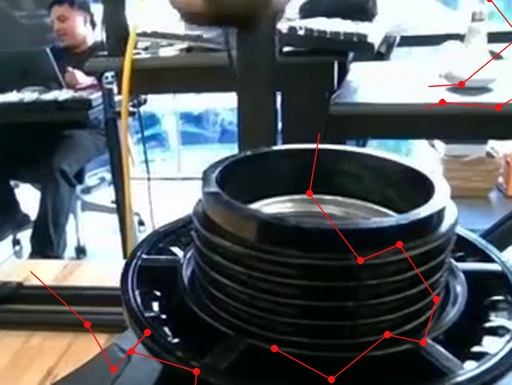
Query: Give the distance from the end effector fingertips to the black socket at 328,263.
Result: Approx. 4.7 cm
